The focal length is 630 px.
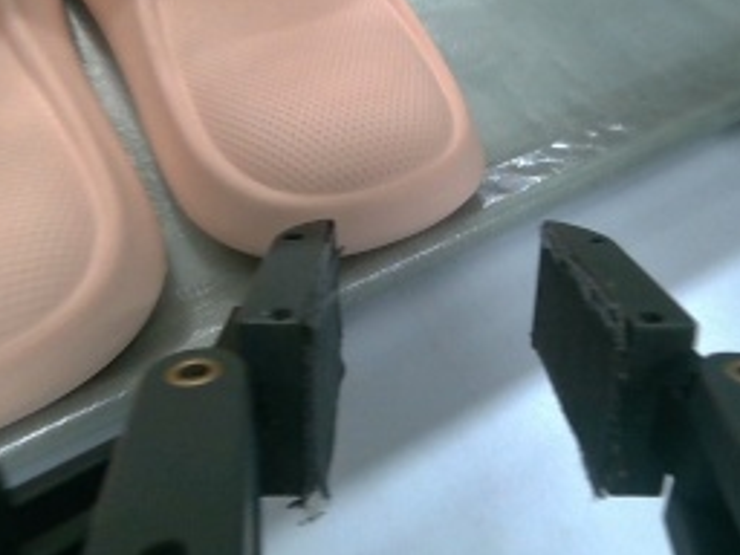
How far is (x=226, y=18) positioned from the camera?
0.634 ft

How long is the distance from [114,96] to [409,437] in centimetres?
14.7

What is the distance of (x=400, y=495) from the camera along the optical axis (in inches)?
5.68

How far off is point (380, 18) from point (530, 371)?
118mm

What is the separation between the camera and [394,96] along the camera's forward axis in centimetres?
17.6

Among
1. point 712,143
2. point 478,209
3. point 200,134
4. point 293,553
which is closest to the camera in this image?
point 293,553

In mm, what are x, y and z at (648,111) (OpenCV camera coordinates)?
(100, -59, 219)

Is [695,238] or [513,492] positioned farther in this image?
[695,238]

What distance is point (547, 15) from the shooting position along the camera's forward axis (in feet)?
0.821

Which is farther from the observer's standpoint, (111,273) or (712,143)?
(712,143)

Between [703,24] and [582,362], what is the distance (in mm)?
227

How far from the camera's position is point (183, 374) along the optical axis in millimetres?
79

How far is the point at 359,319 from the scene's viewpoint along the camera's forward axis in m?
0.170

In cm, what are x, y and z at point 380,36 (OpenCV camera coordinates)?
(0.3, -7.3, 19.1)

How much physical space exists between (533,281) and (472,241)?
21 millimetres

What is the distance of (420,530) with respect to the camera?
0.460 ft

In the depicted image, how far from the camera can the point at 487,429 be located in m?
0.154

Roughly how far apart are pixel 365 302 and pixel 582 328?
9.0cm

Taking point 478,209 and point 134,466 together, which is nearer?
point 134,466

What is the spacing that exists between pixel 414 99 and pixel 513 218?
0.046 metres

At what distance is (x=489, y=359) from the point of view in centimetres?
16.5

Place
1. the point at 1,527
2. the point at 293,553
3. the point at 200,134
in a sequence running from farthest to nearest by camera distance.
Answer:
the point at 200,134 → the point at 293,553 → the point at 1,527

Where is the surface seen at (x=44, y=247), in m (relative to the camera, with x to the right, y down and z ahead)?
(-0.071, -0.007, 0.140)
